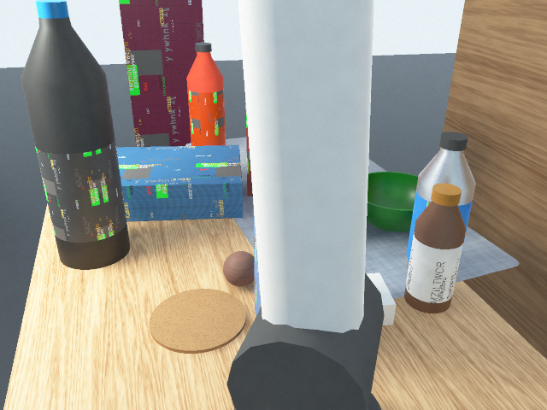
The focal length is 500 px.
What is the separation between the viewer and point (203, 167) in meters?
0.795

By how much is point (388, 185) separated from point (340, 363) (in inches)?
21.00

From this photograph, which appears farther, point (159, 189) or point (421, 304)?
point (159, 189)

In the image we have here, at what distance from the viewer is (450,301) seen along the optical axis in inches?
22.67

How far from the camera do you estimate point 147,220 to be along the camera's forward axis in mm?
761

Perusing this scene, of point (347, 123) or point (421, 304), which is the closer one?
point (347, 123)

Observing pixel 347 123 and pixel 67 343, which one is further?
pixel 67 343

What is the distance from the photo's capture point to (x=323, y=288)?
0.305 meters

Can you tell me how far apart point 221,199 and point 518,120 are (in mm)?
557

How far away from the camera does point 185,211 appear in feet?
2.490

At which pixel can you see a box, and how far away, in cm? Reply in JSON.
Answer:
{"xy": [181, 182], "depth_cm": 74.5}

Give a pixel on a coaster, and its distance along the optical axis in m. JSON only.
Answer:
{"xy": [197, 320], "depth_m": 0.554}

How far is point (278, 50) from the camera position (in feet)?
0.811

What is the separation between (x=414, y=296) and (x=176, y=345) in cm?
26.8

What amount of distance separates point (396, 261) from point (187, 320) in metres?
0.284

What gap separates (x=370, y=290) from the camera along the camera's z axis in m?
0.381

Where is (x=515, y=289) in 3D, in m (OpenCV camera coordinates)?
(0.468, 0.163, 0.950)

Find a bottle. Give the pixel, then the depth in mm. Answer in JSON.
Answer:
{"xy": [206, 99], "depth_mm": 958}

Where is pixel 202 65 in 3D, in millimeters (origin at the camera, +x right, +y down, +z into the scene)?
(-130, -259, 943)

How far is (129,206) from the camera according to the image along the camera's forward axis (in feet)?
2.452

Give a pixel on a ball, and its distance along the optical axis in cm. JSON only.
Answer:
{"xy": [239, 268], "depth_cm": 59.1}
